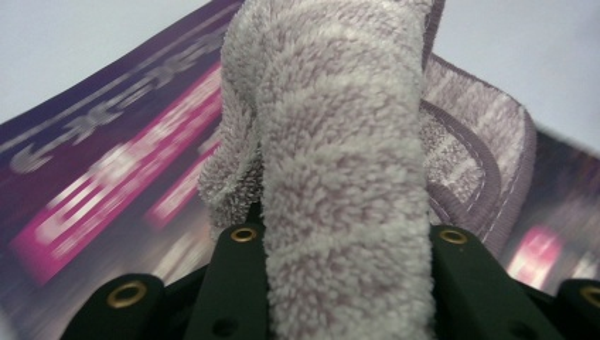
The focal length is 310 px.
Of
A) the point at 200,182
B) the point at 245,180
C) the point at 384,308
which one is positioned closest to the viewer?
the point at 384,308

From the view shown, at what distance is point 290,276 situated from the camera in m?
0.057

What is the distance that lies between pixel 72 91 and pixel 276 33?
135 millimetres

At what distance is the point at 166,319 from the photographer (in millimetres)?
65

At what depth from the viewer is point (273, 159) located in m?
0.066

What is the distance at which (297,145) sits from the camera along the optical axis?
2.46 inches

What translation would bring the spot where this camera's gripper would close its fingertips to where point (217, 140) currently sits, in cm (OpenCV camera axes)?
(-4.6, -2.0, 2.1)

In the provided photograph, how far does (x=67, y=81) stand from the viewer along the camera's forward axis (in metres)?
0.169

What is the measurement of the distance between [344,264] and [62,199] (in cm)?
12.4

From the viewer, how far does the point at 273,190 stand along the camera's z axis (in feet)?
0.216

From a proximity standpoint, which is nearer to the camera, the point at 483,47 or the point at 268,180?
the point at 268,180

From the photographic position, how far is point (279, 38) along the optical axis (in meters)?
0.072

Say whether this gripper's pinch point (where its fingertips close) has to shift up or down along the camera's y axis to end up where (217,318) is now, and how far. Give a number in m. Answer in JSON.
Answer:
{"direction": "down", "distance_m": 0.017}

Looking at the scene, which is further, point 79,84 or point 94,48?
point 94,48

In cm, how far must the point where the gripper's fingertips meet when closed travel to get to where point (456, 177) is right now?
4.6

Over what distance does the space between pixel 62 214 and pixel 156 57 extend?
0.091m

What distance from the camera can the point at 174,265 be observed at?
4.27 inches

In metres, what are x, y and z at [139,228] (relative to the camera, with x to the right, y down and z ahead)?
(-0.061, 0.022, 0.116)

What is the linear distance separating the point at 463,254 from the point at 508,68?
135mm

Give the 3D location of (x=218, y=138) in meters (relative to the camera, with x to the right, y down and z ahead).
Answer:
(-0.036, -0.014, 0.135)

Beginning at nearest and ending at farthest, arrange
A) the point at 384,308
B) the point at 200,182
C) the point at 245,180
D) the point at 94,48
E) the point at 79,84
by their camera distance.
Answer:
the point at 384,308
the point at 245,180
the point at 200,182
the point at 79,84
the point at 94,48

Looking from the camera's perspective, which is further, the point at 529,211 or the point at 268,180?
the point at 529,211

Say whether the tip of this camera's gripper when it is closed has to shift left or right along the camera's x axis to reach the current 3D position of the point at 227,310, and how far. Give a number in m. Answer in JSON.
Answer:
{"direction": "left", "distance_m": 0.022}

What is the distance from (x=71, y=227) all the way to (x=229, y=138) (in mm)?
72

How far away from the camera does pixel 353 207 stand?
0.181 ft

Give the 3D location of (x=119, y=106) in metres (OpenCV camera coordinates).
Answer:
(-0.087, -0.030, 0.146)

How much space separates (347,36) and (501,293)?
58 millimetres
